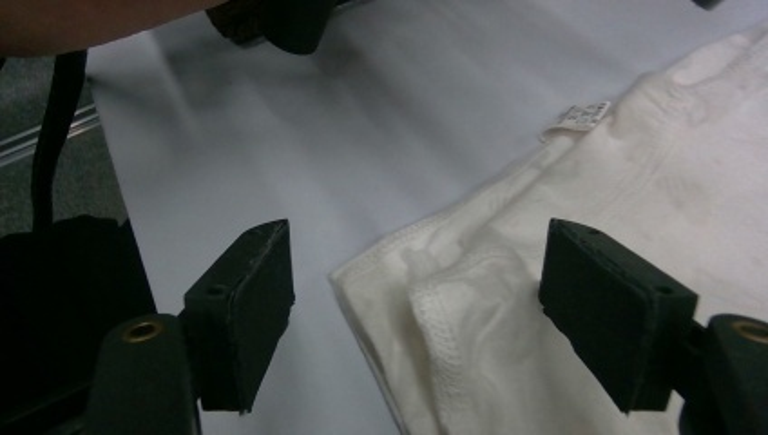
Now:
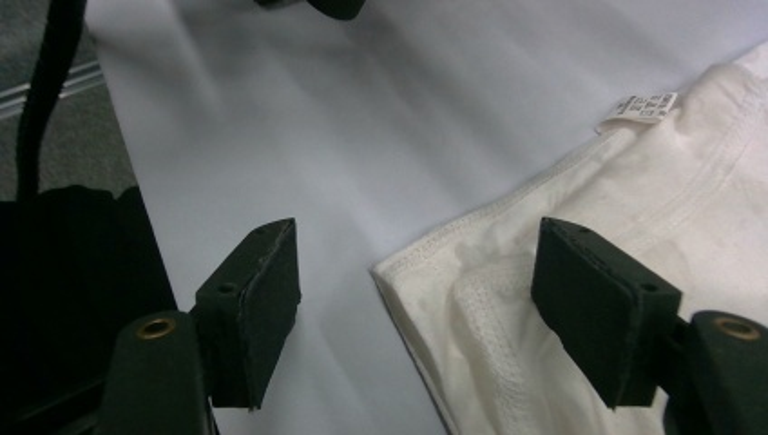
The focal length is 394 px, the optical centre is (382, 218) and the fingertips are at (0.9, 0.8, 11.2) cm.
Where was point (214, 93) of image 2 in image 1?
[195, 122]
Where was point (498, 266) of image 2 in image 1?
[441, 267]
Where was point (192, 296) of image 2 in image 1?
[180, 300]
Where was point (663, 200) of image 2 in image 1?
[594, 200]
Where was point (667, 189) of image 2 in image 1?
[598, 190]
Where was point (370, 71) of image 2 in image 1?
[337, 95]
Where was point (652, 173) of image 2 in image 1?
[586, 176]
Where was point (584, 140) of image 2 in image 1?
[529, 148]
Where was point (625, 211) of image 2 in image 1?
[558, 212]
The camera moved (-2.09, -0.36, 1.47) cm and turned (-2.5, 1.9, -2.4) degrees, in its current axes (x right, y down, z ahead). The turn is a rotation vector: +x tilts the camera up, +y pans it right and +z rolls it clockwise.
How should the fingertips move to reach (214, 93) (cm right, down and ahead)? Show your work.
In image 1: (195, 122)
Lens distortion: small
Without the rotation = (195, 122) rotated by (2.5, -1.9, 2.4) degrees = (181, 94)
Parallax in x = 181 - 214 = -33 px
Pixels from centre = 181 - 382 = -201 px
Depth = (focal length · move right - pixels from centre · move ahead) / parallax = (394 · (-2.09) - (-201) · 1.47) / (-33) = (-823.46 - (-295.47)) / (-33) = -527.99 / (-33) = 16.0 cm
Right of the camera = (x - centre x) · depth / focal length = (214 - 382) · 16.0 / 394 = -6.8 cm
Down from the camera = (y - centre y) · depth / focal length = (93 - 218) · 16.0 / 394 = -5.1 cm
From the fingertips = (right, down, depth) - fingertips = (-6.8, -5.1, 16.0) - (0.9, 0.8, 11.2) = (-7.7, -5.9, 4.8) cm
Would the fingertips close on that exact spot? no
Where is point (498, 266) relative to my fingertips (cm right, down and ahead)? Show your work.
In image 1: (441, 267)
Lens distortion: small
Without the rotation = (441, 267) rotated by (2.5, -1.9, 2.4) degrees = (426, 252)
Parallax in x = 426 - 498 = -72 px
Pixels from centre = 426 - 382 = 44 px
Depth = (focal length · move right - pixels from centre · move ahead) / parallax = (394 · (-2.09) - 44 · 1.47) / (-72) = (-823.46 - 64.68) / (-72) = -888.14 / (-72) = 12.3 cm
Right of the camera = (x - centre x) · depth / focal length = (498 - 382) · 12.3 / 394 = 3.6 cm
Down from the camera = (y - centre y) · depth / focal length = (266 - 218) · 12.3 / 394 = 1.5 cm
From the fingertips = (right, down, depth) - fingertips = (3.6, 1.5, 12.3) - (0.9, 0.8, 11.2) = (2.7, 0.7, 1.1) cm
Would the fingertips close on that exact spot? maybe
